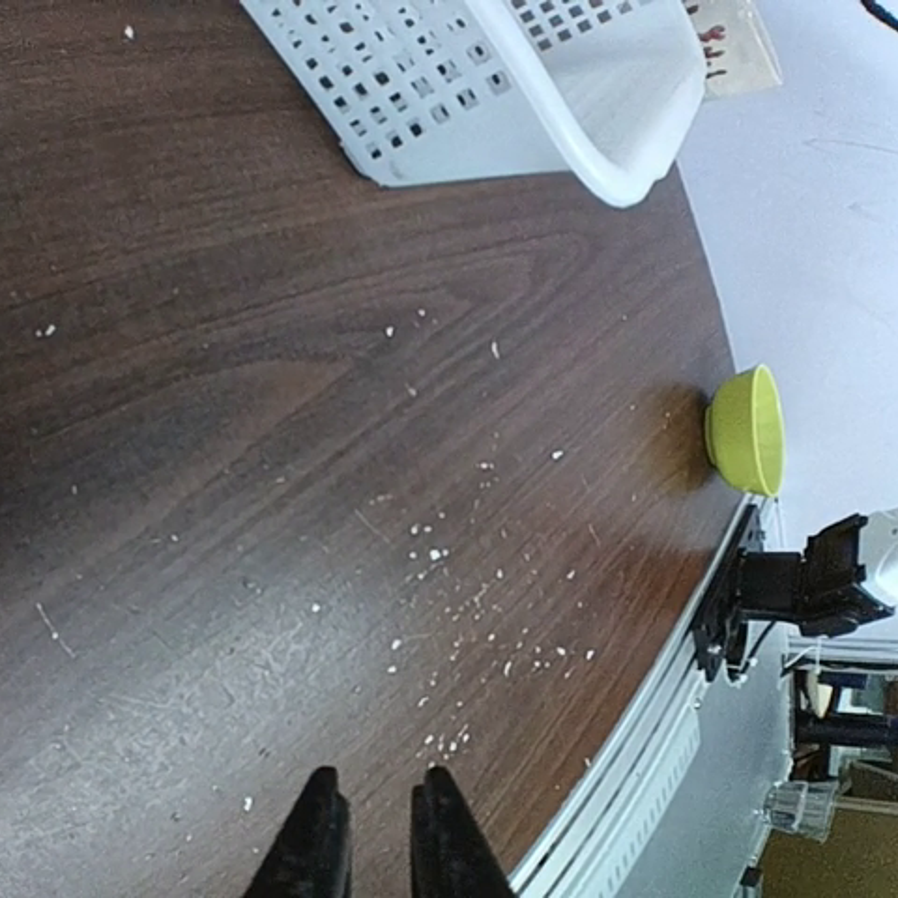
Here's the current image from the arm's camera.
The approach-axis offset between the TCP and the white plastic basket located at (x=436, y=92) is 0.142 metres.
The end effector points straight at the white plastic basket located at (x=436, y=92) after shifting 0.017 metres right and 0.122 metres up.
